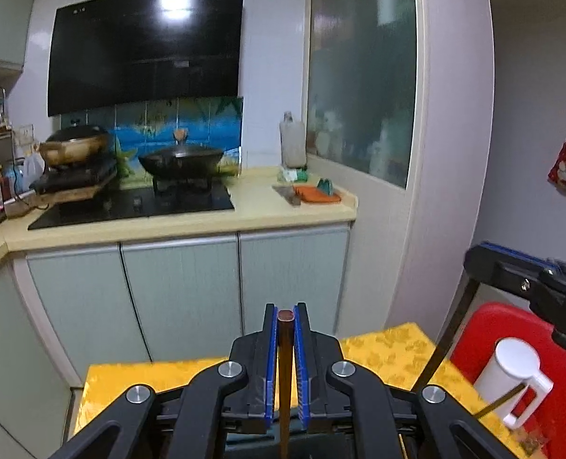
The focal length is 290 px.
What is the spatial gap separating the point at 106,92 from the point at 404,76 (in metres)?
1.076

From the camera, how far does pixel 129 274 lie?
0.800 m

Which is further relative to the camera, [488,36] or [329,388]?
[488,36]

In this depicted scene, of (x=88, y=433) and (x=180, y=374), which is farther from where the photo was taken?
(x=180, y=374)

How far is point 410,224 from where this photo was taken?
2.299 ft

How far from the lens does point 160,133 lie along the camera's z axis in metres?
1.177

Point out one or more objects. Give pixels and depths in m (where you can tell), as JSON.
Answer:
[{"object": "yellow-clothed table", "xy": [131, 382]}, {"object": "brown chopstick", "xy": [283, 396]}, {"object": "white mug", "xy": [511, 377], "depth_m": 0.416}, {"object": "red stool", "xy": [565, 382]}]

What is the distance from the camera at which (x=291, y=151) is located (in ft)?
4.210

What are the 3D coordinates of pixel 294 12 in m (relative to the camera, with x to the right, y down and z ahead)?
(0.057, -1.065, 1.133)

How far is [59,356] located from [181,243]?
74.2 centimetres

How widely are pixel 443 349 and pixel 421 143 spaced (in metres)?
0.601

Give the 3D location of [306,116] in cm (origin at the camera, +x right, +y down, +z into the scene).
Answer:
(11.2, -54.7, 133.3)

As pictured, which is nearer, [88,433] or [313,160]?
[88,433]

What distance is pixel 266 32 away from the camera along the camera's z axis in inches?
44.96

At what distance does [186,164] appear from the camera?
0.893 m

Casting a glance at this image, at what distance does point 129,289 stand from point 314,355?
89.5 cm

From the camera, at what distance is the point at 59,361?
2.691 feet

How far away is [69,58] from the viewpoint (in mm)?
797
